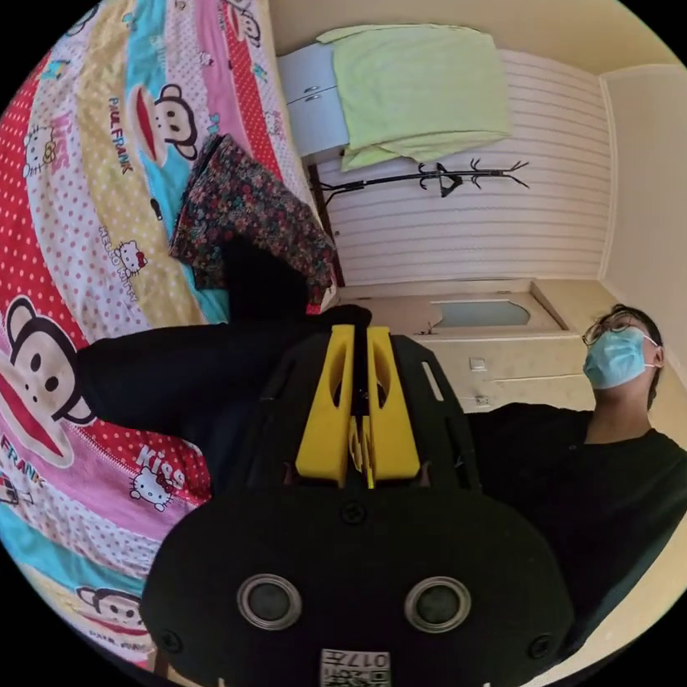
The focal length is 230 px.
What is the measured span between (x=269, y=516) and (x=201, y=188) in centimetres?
43.9

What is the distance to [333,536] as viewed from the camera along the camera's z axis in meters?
0.04

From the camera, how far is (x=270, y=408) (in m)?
0.08

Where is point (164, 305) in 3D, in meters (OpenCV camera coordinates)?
(-0.263, -0.051, 0.283)

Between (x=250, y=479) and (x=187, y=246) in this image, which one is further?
(x=187, y=246)

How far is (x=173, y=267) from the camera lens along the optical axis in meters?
0.29

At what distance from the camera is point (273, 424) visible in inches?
2.97

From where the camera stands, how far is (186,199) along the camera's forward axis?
0.28 meters

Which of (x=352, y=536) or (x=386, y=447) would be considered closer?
(x=352, y=536)

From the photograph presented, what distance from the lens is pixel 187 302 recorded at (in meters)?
0.32

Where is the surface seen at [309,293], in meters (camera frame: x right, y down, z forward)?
(-0.080, -0.114, 0.528)

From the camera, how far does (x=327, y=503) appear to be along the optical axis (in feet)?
0.17

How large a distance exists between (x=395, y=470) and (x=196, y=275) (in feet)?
1.28

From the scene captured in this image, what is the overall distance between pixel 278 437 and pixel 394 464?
37 millimetres

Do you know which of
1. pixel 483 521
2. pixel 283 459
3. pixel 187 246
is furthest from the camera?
pixel 187 246

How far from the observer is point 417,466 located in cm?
6.2
